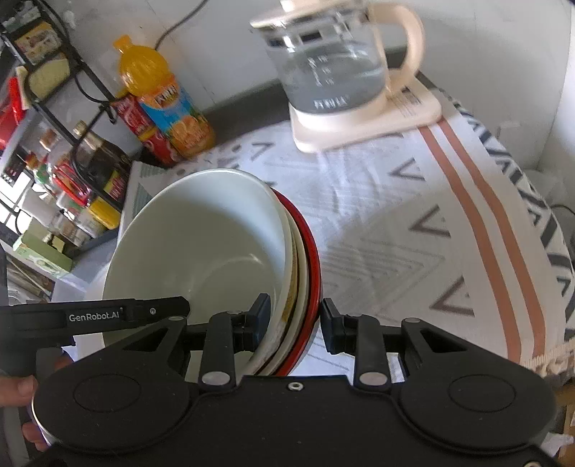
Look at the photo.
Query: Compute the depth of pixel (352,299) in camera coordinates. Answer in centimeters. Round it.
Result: about 25 cm
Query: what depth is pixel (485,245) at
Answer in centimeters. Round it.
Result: about 23 cm
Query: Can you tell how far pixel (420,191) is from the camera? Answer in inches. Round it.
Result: about 11 in
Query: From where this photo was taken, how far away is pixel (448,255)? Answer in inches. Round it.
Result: about 9 in
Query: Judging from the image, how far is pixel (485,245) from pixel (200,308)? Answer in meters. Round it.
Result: about 0.27 m
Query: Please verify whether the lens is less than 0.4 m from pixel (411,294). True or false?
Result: true
